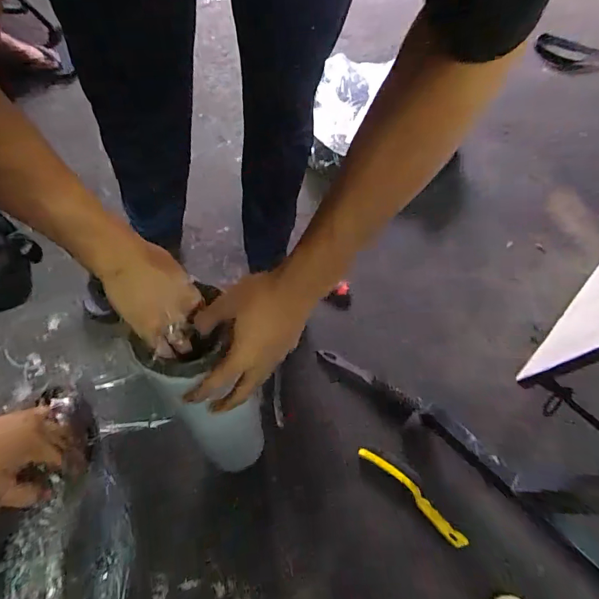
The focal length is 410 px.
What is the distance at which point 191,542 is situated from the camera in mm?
797

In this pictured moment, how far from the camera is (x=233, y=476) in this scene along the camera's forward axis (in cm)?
84.7

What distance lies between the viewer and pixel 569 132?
154.9 cm

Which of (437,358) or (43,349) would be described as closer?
(43,349)

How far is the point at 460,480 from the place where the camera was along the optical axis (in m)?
0.836

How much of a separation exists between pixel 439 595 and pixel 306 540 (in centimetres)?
25.7

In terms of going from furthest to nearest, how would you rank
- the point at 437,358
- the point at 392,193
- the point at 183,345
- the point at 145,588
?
the point at 437,358, the point at 145,588, the point at 183,345, the point at 392,193

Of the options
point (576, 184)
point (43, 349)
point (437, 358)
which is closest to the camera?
point (43, 349)

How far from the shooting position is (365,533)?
32.10 inches

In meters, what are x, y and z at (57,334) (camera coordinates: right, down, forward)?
(-0.574, 0.084, 0.956)

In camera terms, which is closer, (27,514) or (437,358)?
(27,514)

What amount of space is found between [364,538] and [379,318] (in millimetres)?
494

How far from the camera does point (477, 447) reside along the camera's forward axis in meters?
0.785

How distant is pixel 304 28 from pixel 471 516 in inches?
36.05

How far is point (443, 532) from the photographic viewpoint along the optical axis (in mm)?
814

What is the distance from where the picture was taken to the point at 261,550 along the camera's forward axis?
0.789 m

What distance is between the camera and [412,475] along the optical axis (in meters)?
0.854

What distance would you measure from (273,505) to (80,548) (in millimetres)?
426

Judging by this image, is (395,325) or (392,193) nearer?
(392,193)

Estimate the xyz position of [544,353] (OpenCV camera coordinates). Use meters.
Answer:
(0.370, 0.082, 0.620)

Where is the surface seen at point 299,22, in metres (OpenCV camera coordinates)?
(0.000, -0.376, 0.543)

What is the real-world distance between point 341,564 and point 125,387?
1.870 feet

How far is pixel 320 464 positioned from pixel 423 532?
0.236 metres
